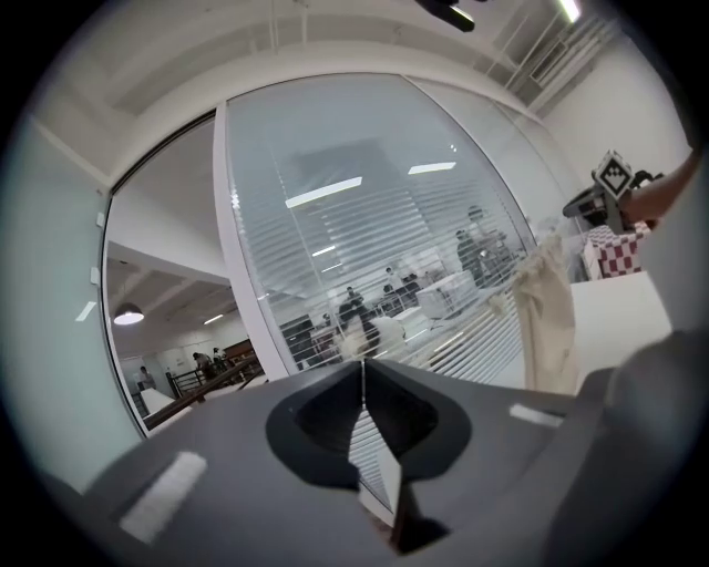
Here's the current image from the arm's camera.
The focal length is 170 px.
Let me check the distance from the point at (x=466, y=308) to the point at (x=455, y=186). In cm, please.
44.4 cm
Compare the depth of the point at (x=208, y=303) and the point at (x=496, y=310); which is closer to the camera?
The point at (x=496, y=310)
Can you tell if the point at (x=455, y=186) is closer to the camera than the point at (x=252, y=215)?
No
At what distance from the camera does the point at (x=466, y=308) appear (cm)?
46.0 cm
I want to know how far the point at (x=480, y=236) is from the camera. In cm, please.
50.5 cm
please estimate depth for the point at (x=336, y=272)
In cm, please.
42.6 cm
